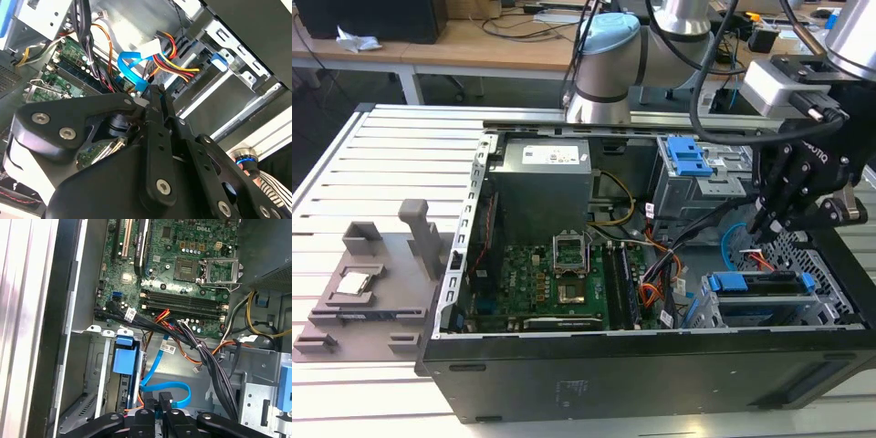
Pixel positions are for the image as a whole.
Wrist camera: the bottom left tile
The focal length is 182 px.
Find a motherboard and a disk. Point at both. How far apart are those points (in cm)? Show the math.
Motherboard: at (182, 264), depth ~ 33.9 cm
Disk: at (124, 362), depth ~ 19.6 cm
Gap in the image plane ~ 18.3 cm
Depth gap = 33.9 - 19.6 = 14.3 cm
Total distance = sqrt(gap in the image plane**2 + depth gap**2) = sqrt(18.3**2 + 14.3**2) = 23.2 cm
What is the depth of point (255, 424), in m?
0.192
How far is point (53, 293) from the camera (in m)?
0.180
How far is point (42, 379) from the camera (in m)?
0.178
